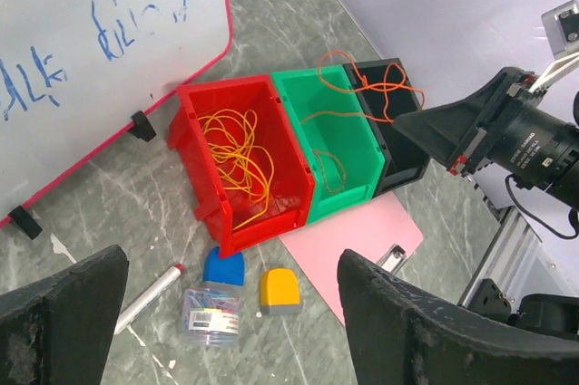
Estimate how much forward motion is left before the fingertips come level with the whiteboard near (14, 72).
18.7 cm more.

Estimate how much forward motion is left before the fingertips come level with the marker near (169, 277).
12.1 cm more.

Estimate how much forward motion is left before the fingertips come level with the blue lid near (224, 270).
13.6 cm more.

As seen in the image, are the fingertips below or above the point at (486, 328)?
The fingertips appear above the point at (486, 328) in the image.

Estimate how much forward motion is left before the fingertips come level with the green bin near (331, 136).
35.0 cm more.

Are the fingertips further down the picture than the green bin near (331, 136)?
Yes.

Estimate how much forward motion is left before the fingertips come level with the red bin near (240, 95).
30.7 cm more.

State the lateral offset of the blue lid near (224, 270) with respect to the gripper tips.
Should be 1.9 cm to the left.

